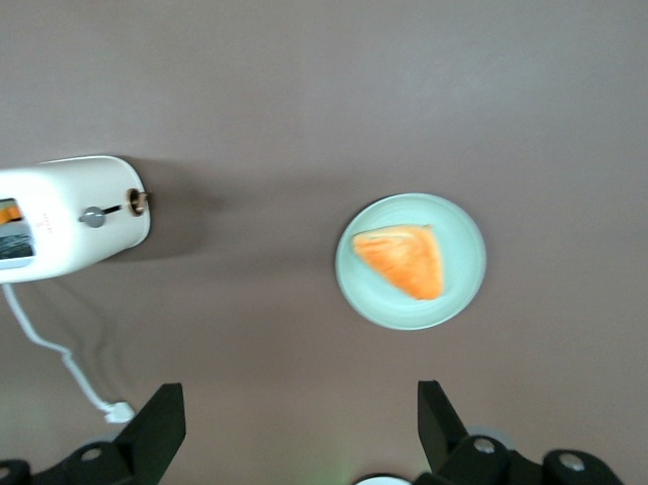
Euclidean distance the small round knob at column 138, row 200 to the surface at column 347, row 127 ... 30 cm
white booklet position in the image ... not in this picture
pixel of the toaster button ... column 94, row 215
